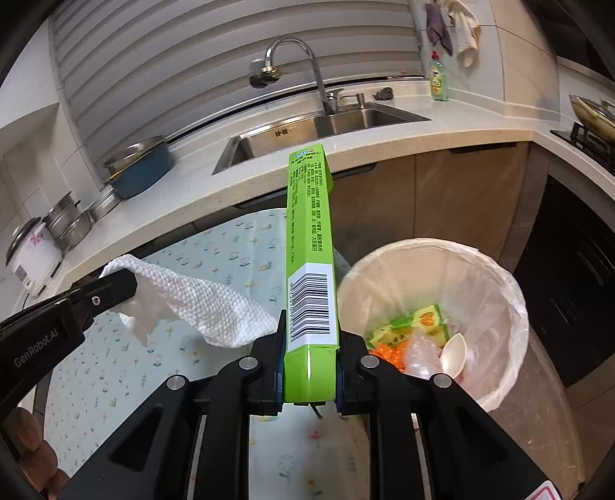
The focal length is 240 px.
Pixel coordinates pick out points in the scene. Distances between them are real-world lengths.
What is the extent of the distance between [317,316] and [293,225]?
0.171 ft

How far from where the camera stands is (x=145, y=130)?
29.52 inches

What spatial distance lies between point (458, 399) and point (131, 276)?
0.176 metres

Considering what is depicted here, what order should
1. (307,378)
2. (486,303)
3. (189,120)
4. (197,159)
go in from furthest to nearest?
(189,120) > (197,159) > (486,303) > (307,378)

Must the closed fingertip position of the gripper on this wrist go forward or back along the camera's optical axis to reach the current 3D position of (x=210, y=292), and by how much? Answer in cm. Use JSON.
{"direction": "forward", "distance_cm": 3.6}

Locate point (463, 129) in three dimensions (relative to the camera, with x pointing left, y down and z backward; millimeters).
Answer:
(-364, -303, -413)

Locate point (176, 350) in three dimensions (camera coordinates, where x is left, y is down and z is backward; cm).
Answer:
(17.0, 11.9, -25.6)

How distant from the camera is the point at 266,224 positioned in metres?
0.408

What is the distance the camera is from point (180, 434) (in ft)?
0.154

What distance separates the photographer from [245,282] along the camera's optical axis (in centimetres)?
31.4

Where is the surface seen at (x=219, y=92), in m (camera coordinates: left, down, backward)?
(0.361, -0.671, -0.743)

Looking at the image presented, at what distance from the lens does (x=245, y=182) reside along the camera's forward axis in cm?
41.9

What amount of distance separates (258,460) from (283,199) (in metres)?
0.425

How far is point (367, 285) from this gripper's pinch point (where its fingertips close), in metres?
0.217

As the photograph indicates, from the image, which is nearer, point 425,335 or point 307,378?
point 307,378

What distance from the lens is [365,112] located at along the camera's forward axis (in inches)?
29.28

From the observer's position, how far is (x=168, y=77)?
62.7cm

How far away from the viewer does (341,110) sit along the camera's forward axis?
0.766 m

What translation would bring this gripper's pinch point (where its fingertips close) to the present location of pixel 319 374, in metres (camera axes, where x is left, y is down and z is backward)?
(-0.002, 0.001, 0.058)

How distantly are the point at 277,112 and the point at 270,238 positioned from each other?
0.701 metres

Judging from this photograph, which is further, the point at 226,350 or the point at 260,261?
the point at 260,261

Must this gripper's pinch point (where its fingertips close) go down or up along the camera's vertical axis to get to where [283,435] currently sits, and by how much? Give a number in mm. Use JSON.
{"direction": "down", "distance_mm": 117}

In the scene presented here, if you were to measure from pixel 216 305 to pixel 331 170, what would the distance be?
35.3 cm

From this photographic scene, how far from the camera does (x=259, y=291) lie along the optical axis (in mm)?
297

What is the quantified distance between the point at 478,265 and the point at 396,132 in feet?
1.083

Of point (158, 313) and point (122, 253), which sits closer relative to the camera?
point (158, 313)

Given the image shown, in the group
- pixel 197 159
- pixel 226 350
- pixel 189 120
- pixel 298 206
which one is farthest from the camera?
pixel 189 120
